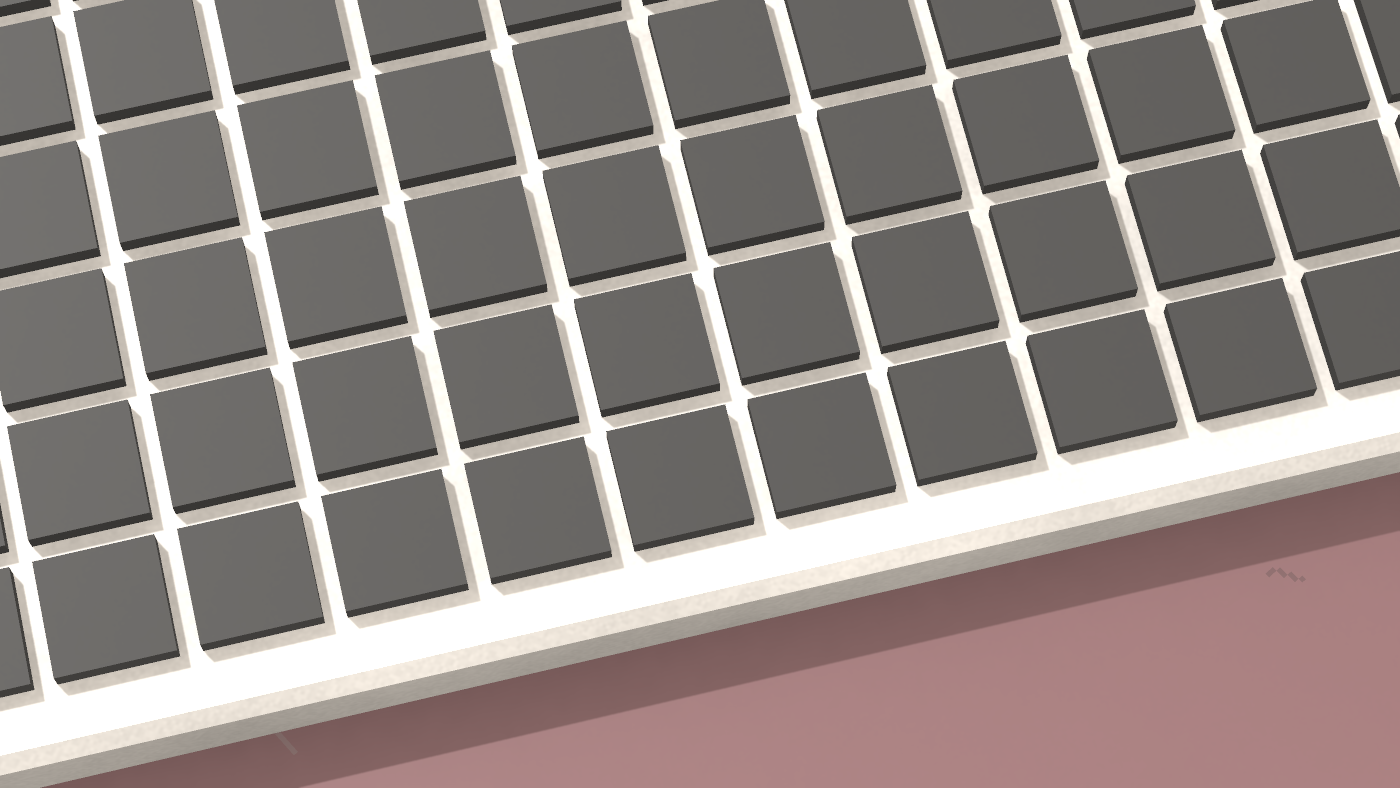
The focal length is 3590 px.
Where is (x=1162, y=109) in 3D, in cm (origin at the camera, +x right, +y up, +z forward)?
(6.2, 3.8, 48.4)

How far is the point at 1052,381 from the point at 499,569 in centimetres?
7.7

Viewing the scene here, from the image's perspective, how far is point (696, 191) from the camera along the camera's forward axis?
48.0cm

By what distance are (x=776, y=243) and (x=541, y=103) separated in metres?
0.037

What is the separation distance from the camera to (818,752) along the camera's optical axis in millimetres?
472

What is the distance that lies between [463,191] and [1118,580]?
102mm

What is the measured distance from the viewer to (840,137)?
48.3 cm

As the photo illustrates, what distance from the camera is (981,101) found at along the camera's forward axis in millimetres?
484

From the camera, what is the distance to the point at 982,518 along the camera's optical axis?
468 mm

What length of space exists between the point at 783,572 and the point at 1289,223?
8.3cm

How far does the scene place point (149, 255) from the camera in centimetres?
48.0

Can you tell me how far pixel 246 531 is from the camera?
46.4 cm

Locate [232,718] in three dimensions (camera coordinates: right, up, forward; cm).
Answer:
(-6.0, -4.2, 46.1)

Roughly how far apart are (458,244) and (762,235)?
4.0 centimetres

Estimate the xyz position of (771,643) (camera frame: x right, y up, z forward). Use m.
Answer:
(0.009, -0.033, 0.477)

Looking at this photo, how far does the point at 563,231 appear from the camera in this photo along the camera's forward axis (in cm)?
47.8

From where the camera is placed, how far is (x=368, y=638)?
46.2cm

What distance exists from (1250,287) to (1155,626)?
0.153 ft
